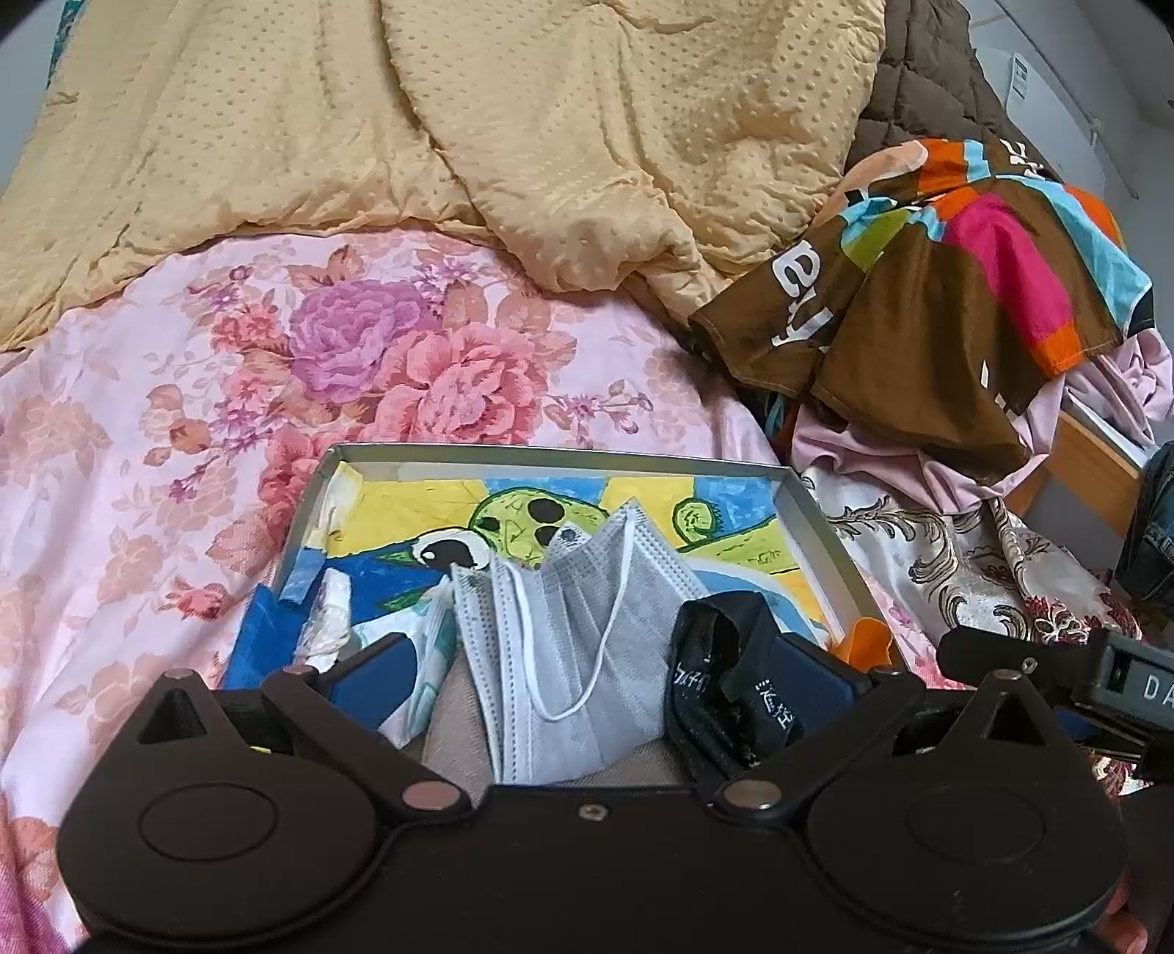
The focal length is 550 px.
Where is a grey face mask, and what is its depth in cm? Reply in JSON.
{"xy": [564, 641], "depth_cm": 21.0}
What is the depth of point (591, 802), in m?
0.059
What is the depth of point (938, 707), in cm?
8.0
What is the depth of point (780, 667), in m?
0.132
